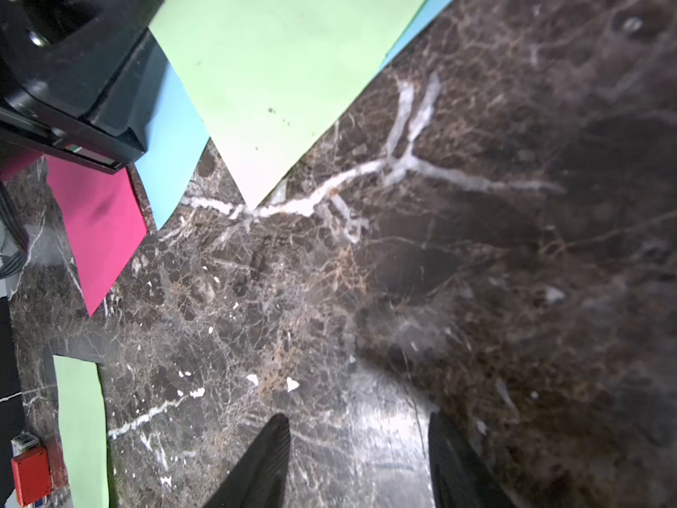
nearer item, the spot at pixel x=277, y=180 vs the spot at pixel x=278, y=490: the spot at pixel x=278, y=490
camera distance the spot at pixel x=338, y=27 minus the spot at pixel x=485, y=361: 2.2cm
camera-to-spot at pixel x=673, y=187 distance: 6.1cm
the spot at pixel x=673, y=187 distance from the spot at pixel x=485, y=361: 6.1cm
more remote of the spot at pixel x=162, y=82 and the spot at pixel x=591, y=220: the spot at pixel x=162, y=82
the spot at pixel x=278, y=490 → the spot at pixel x=338, y=27 length: 14.5cm
